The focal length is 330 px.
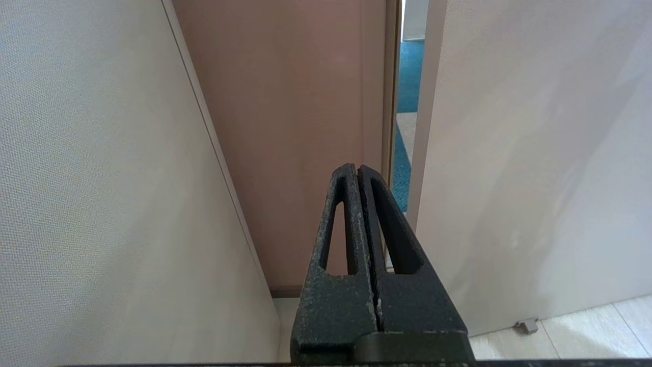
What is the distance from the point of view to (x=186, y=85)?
1.602 ft

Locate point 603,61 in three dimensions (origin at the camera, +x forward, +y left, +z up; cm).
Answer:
(45.0, -37.6, 16.6)

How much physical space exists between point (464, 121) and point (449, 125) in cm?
2.3

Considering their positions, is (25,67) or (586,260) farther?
(586,260)

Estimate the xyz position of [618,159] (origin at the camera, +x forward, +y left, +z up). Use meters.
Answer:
(0.565, -0.499, 0.042)

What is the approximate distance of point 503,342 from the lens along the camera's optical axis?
0.89 meters

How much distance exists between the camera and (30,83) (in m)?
0.24

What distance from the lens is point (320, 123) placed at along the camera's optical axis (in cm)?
64.9

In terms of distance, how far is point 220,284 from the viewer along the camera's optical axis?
522 millimetres

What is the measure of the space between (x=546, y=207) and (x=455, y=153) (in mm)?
263

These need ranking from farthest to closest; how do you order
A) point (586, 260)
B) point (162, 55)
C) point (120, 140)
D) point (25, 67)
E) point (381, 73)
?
point (586, 260)
point (381, 73)
point (162, 55)
point (120, 140)
point (25, 67)

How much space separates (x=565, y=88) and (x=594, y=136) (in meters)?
0.13

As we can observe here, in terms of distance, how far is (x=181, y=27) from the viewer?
502 millimetres

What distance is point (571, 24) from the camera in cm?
40.5

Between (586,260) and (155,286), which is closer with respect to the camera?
(155,286)

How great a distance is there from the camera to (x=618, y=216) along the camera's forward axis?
66.9cm

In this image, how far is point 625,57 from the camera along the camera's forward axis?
1.473 ft

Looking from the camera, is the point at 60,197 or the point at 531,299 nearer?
the point at 60,197

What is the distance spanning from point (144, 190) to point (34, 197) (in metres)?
0.13

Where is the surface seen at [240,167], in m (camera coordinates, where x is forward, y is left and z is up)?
(0.697, 0.181, 0.036)

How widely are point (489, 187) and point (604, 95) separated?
20.5 cm

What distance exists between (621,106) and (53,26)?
0.70 metres

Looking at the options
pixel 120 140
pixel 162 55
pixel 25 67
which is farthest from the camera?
pixel 162 55
